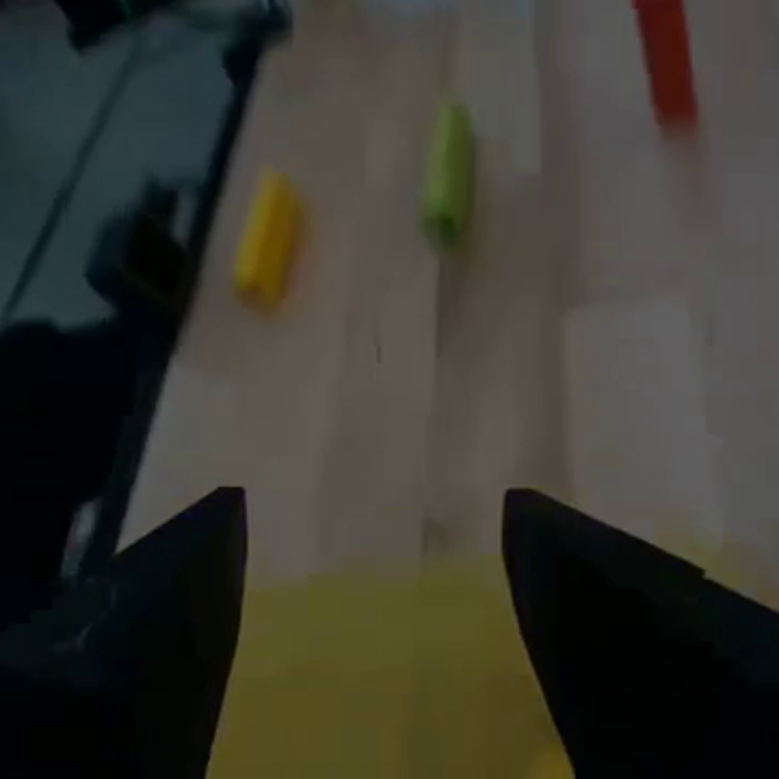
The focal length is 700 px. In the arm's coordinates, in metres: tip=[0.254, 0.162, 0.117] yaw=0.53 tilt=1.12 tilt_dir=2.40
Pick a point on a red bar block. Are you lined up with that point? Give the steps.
Red bar block: at (661, 42)
Going straight down, the gripper lands at: (590, 705)
Offset right in the image: about 0.088 m
Offset up in the image: about 0.202 m
Image right, in the arm's axes = (cos(yaw), sin(yaw)) = (cos(0.53), sin(0.53)) = (0.863, 0.506)
Image up, in the arm's axes = (-sin(yaw), cos(yaw)) = (-0.506, 0.863)
Move = offset right * image right + offset up * image up = 0.088 * (0.863, 0.506) + 0.202 * (-0.506, 0.863) = (-0.026, 0.219) m
New position = tip + move = (0.254, 0.162) + (-0.026, 0.219) = (0.228, 0.381) m
Length of the move = sqrt((-0.026)^2 + 0.219^2) = 0.221 m
Lined up (within 0.02 m)? 0.221 >= 0.02, so no
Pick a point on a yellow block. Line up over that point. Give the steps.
Yellow block: at (275, 215)
Going straight down, the gripper lands at: (590, 705)
Offset right in the image: about -0.095 m
Offset up in the image: about 0.249 m
Image right, in the arm's axes = (cos(yaw), sin(yaw)) = (cos(0.53), sin(0.53)) = (0.863, 0.506)
Image up, in the arm's axes = (-sin(yaw), cos(yaw)) = (-0.506, 0.863)
Move = offset right * image right + offset up * image up = -0.095 * (0.863, 0.506) + 0.249 * (-0.506, 0.863) = (-0.208, 0.167) m
New position = tip + move = (0.254, 0.162) + (-0.208, 0.167) = (0.046, 0.329) m
Length of the move = sqrt((-0.208)^2 + 0.167^2) = 0.267 m
Lined up already (within 0.02 m)? 0.267 >= 0.02, so no
